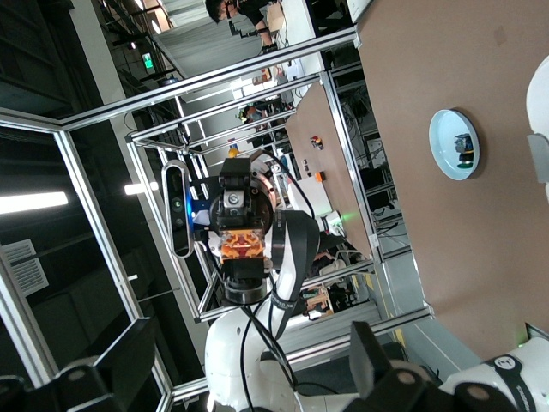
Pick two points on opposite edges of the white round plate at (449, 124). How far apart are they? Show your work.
Real size ≈ 17.9 cm
Opposite edges: (445, 110), (463, 179)
Size in pixels = sqrt((463 - 445)^2 + (179 - 110)^2) = 71 px
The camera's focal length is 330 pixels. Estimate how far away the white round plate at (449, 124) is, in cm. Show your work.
Distance from the camera = focal length * real size / size in pixels = 330 * 17.9 / 71 = 83.2 cm
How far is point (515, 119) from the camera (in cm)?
63.5
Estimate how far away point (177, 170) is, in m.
0.40
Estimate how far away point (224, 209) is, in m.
0.28
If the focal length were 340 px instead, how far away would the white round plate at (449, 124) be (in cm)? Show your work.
Distance from the camera = focal length * real size / size in pixels = 340 * 17.9 / 71 = 85.7 cm
